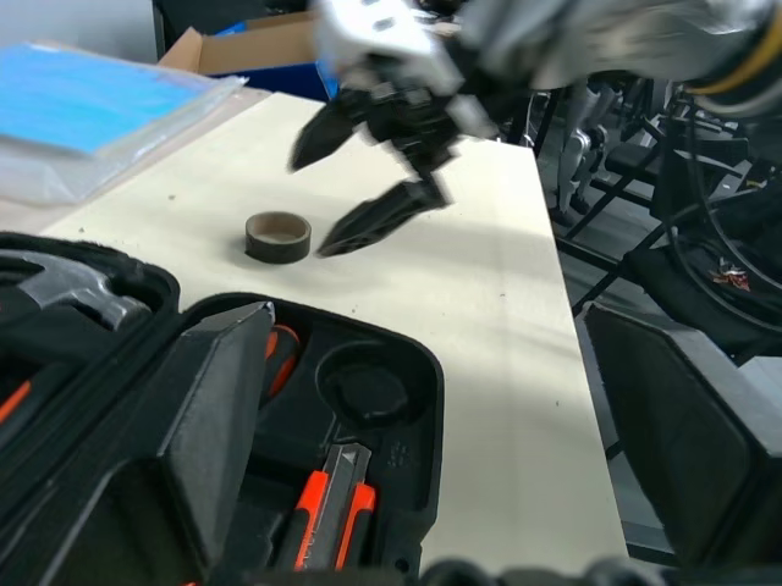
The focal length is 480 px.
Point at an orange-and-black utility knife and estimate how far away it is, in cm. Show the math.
Position in the image: (324, 537)
Opposite edges: (299, 499), (370, 522)
Size in the image = √((370 − 299)² + (522 − 499)²) = 75 px
Physical size ≈ 2.9 cm
Depth = focal length × physical size / size in the image = 480 × 2.9 / 75 = 18.6 cm
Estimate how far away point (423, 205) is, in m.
0.276
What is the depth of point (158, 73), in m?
0.636
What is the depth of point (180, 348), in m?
0.074
